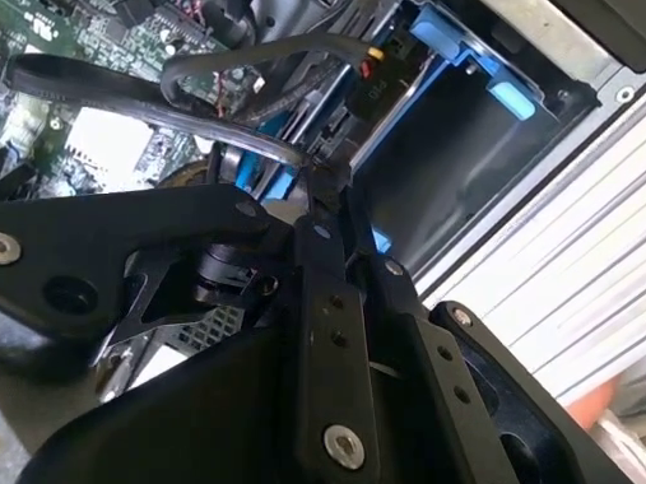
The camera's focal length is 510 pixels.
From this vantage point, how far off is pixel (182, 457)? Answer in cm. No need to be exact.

It's roughly 6 cm from the lens.

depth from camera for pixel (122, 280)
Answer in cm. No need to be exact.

Looks like 7 cm.

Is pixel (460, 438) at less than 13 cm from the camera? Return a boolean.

true

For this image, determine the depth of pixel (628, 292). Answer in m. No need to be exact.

It's about 0.39 m away.

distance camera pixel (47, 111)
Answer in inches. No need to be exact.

Estimated at 12 in.

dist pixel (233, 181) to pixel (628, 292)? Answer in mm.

roughly 327 mm

